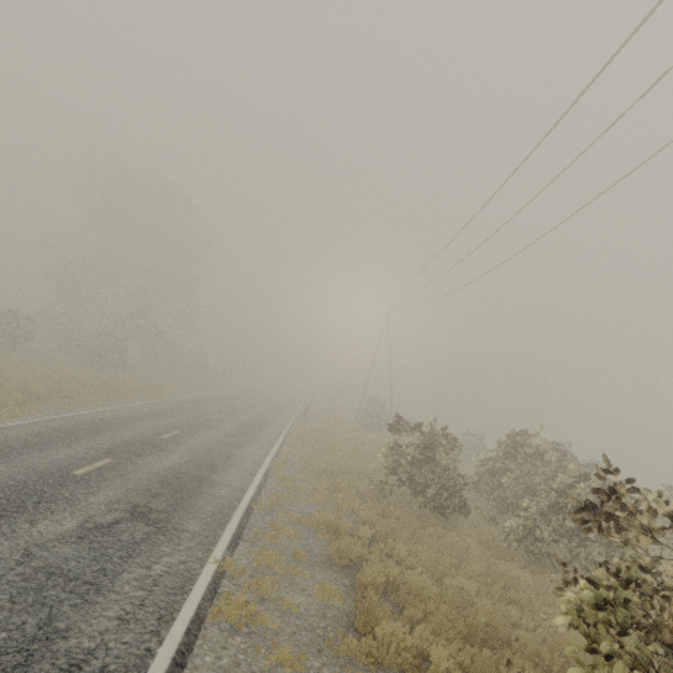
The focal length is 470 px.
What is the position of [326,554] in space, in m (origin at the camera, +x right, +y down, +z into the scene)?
(-0.21, 4.68, 9.66)

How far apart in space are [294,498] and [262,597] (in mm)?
5731

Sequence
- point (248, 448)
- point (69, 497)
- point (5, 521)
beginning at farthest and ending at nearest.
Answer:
point (248, 448)
point (69, 497)
point (5, 521)

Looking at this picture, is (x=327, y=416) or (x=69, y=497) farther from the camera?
(x=327, y=416)

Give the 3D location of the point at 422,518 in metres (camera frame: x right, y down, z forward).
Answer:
(2.65, 5.63, 13.76)

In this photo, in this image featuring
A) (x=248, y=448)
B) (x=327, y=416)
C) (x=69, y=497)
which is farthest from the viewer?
(x=327, y=416)

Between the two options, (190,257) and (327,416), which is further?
(190,257)

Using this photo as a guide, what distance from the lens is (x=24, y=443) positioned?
12.0m

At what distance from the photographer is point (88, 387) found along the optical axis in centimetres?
2488

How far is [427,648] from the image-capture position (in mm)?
6294

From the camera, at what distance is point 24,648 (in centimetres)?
471

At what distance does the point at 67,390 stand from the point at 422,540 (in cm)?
1757

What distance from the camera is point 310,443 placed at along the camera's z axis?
2470cm

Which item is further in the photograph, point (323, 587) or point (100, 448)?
point (100, 448)

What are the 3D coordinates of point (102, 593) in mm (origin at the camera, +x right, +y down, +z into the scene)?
(-3044, 3388, 6034)

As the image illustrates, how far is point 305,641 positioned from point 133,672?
7.84 feet

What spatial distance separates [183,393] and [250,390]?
1712cm

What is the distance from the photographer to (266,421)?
27939 millimetres

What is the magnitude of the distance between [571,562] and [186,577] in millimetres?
9729
